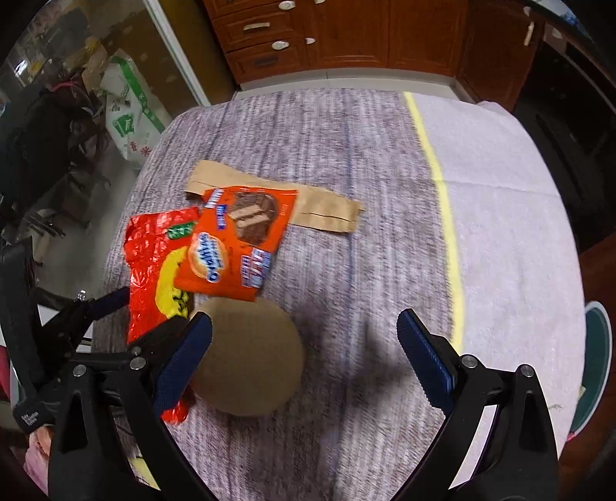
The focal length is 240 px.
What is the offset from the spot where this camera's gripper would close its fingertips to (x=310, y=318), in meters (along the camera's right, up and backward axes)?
(0.002, -0.015, -0.038)

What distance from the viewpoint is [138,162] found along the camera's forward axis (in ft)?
2.52

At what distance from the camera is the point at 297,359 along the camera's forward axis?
0.15m

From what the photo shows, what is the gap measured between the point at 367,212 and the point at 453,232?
79mm

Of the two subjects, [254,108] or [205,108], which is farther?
[205,108]

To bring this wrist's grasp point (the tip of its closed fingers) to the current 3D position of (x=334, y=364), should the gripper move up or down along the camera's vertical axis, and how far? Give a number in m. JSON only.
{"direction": "down", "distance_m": 0.046}

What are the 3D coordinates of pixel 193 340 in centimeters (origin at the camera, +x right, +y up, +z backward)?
(-4.8, -3.9, -8.8)

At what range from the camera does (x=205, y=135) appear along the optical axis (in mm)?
268

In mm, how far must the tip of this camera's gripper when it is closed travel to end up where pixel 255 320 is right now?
46

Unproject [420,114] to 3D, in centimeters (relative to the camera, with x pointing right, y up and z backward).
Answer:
(13.9, 16.2, -22.9)

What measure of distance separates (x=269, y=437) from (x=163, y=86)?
1072 millimetres

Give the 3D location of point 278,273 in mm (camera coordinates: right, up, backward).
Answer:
(-21, -20, -184)

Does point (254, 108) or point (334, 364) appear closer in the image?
point (334, 364)

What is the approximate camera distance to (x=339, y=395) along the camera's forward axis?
0.14 m

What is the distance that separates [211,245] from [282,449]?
0.529ft

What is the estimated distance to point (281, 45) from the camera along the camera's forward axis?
0.83 meters

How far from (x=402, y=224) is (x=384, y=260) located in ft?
0.12

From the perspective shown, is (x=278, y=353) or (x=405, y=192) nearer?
(x=278, y=353)

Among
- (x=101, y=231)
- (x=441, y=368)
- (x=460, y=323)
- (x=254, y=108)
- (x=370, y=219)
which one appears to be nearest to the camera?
(x=441, y=368)

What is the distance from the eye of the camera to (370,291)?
0.17m

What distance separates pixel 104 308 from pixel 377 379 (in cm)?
24.5

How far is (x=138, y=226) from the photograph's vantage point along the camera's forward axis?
186 millimetres

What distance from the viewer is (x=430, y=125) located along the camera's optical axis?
221 millimetres

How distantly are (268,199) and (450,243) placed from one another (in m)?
0.15

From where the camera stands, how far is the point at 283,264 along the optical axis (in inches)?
7.31

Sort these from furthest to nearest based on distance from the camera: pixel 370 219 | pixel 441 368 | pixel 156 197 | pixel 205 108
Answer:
pixel 205 108 → pixel 156 197 → pixel 370 219 → pixel 441 368

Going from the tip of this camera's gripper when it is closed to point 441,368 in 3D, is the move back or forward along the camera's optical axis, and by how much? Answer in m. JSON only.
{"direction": "back", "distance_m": 0.064}
